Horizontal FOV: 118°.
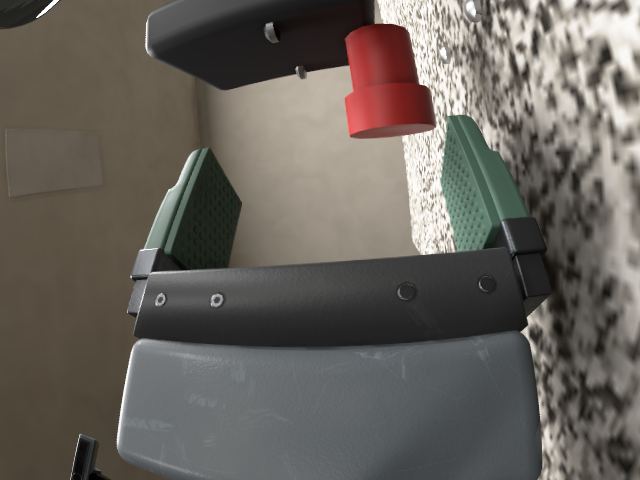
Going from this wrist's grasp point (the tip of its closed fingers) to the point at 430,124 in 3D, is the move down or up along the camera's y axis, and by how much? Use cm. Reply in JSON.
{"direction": "up", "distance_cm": 2.0}

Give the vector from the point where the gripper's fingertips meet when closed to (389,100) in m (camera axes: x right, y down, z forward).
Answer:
(0.025, -0.027, -0.005)

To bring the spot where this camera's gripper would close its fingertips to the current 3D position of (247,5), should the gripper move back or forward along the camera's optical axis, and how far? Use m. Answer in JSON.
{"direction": "back", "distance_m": 0.026}

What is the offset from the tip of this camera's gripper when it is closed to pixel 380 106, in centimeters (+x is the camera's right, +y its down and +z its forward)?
(2.2, -2.5, -0.3)

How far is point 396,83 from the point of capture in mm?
121

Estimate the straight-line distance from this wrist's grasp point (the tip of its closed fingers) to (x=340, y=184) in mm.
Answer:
3464

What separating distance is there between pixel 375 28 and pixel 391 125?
0.163 ft

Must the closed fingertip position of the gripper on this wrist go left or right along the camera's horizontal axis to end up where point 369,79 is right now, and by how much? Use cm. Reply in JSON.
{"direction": "right", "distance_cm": 1.8}

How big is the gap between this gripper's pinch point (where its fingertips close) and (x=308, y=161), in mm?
3521

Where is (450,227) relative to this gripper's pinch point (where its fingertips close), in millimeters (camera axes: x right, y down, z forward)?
(106, 22, 120)

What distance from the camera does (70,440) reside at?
53.17 inches

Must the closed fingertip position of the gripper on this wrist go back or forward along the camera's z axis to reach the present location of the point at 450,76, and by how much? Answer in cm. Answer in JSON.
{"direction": "forward", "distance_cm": 5.0}

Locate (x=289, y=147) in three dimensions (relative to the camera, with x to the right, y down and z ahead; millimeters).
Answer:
(-358, -1084, 3535)

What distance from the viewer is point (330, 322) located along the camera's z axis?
0.062 meters

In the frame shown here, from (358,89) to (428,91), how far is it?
0.109ft

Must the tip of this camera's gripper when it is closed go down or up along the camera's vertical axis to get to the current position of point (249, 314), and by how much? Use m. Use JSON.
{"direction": "down", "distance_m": 0.049}

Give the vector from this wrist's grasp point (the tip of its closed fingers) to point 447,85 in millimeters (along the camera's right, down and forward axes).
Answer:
(86, -77, 62)

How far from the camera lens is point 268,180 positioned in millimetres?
3657

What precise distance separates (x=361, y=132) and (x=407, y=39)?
2.12 inches

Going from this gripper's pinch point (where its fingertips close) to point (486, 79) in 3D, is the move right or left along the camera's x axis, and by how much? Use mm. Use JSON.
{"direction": "right", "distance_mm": 76}
